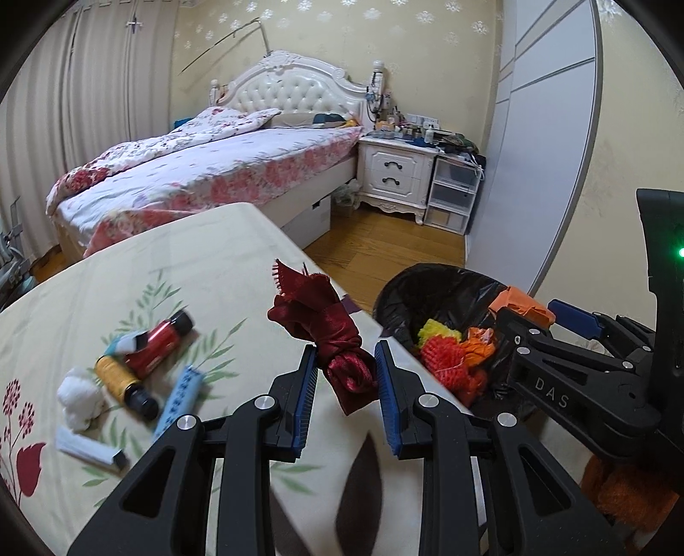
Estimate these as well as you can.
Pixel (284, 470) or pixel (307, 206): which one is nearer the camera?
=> Pixel (284, 470).
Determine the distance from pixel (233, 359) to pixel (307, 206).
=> ~1213 mm.
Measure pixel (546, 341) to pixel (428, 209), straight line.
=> ~1815 mm.
